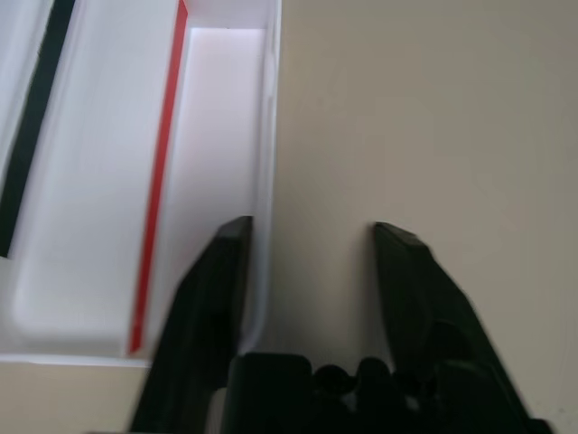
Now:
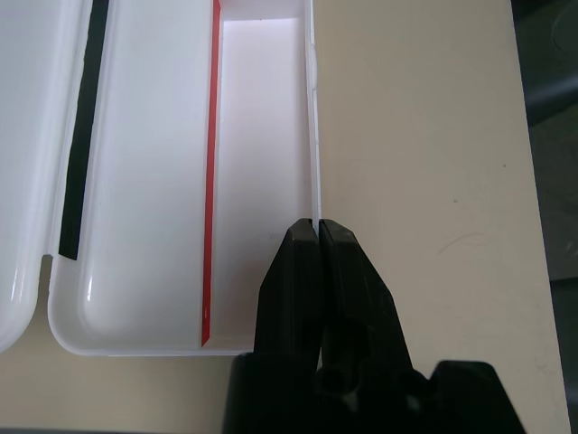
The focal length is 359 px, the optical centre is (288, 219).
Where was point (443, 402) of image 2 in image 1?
on the gripper
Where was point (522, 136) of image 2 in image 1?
out of view
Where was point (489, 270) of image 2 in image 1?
out of view
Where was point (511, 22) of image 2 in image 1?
out of view
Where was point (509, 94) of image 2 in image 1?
out of view
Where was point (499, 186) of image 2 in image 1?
out of view
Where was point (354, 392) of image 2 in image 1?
on the gripper
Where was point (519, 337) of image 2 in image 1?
out of view
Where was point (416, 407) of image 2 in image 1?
on the gripper
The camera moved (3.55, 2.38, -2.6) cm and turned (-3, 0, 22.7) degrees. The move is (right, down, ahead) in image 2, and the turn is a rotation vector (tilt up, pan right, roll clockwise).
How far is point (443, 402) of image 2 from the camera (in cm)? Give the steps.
In image 1: it moves with the camera, so can't triangulate
Estimated depth ≈ 5.9 cm
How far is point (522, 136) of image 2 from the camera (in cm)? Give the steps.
In image 1: out of view, so can't triangulate
Estimated depth ≈ 13.8 cm
